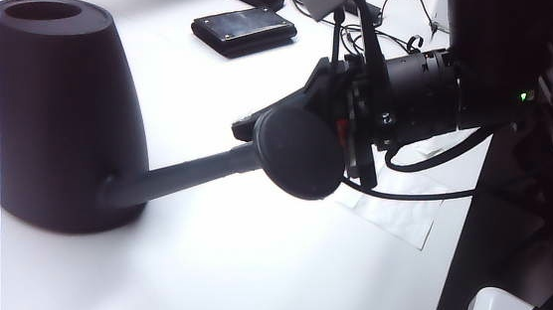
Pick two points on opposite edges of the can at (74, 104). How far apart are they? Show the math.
Physical span ~ 19.3 cm
Edge pixels: (74, 0), (74, 232)
Span in the image = 232 - 0 = 232 px
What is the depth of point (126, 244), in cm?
41.5
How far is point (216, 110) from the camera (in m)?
0.600
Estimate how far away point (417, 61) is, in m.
0.291
